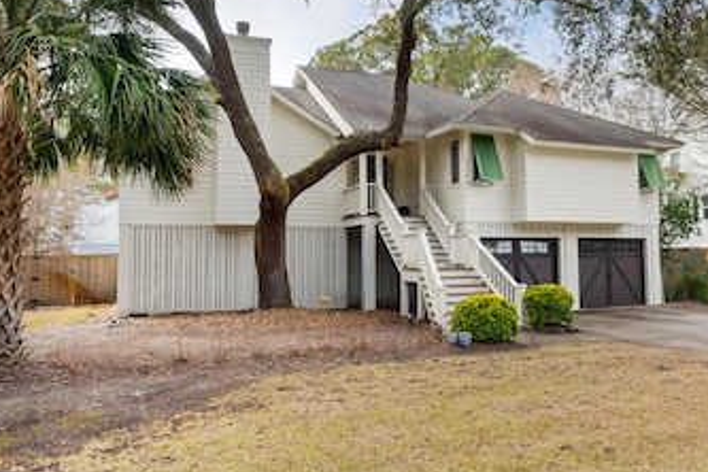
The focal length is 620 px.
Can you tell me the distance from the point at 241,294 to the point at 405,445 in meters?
12.7

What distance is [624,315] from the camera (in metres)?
14.5

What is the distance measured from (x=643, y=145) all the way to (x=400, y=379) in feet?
39.1

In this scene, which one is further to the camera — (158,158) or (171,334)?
(171,334)

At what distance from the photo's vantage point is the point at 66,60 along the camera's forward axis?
7.57 metres

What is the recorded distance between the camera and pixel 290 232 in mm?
17498

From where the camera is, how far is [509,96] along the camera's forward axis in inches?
702

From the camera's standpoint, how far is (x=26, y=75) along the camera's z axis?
723cm

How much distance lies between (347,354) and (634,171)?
10697 millimetres

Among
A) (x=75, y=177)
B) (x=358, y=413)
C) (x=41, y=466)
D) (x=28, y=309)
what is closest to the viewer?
(x=41, y=466)

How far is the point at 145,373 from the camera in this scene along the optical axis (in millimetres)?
8615

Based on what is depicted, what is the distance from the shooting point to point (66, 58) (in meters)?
7.56

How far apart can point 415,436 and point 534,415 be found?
1.29m

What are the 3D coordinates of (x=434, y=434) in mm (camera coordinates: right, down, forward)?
(711, 1697, 5311)

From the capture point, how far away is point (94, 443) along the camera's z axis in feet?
18.3

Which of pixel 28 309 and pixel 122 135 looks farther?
pixel 28 309

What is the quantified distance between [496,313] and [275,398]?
4.66m

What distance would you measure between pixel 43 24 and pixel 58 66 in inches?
20.5

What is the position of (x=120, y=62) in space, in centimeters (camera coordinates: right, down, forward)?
(-277, -209, 767)

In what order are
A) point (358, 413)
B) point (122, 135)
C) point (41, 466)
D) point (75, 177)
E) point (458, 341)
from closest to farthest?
point (41, 466)
point (358, 413)
point (122, 135)
point (458, 341)
point (75, 177)

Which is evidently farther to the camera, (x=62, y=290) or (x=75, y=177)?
(x=75, y=177)

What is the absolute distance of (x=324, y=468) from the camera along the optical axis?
4601mm

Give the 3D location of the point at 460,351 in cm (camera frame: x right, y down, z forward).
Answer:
(170, 181, 967)
